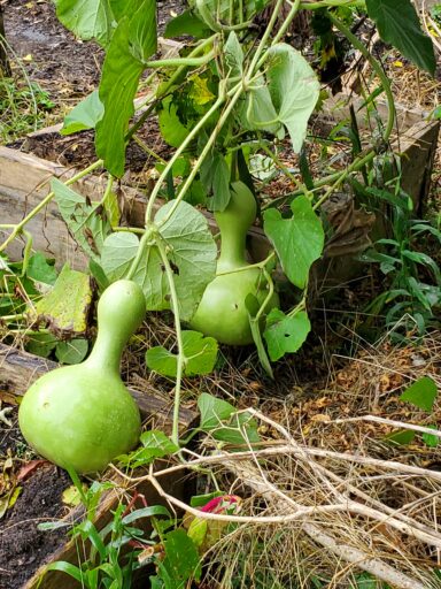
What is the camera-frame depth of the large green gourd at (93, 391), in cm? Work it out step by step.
Edge pixels: (143, 292), (26, 442)
Actual size across the line of sight ~ 30.0 cm
Apparent size = sqrt((143 - 26)**2 + (442 - 292)**2) = 190 px
Focal length ~ 960 px
Distance from the camera = focal length * actual size / apparent size = 960 * 30.0 / 190 = 151.6 cm
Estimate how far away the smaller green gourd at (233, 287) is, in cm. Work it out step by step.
Edge pixels: (252, 194), (219, 342)
Actual size across the line of sight ~ 29.3 cm
Apparent size = sqrt((252 - 219)**2 + (342 - 194)**2) = 152 px
Distance from the camera = focal length * actual size / apparent size = 960 * 29.3 / 152 = 185.1 cm
